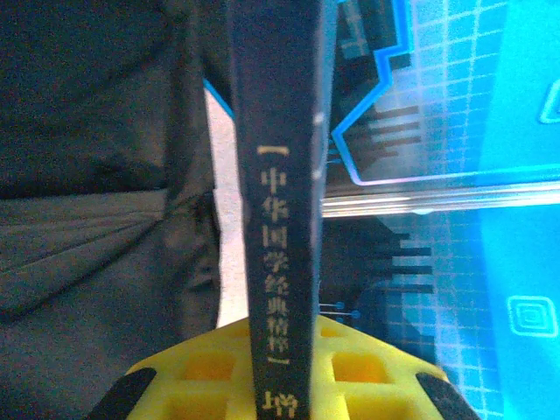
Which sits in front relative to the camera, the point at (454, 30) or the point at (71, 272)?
the point at (71, 272)
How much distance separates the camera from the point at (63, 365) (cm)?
24cm
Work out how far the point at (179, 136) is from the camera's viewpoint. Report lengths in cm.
33cm
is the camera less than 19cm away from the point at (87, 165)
no
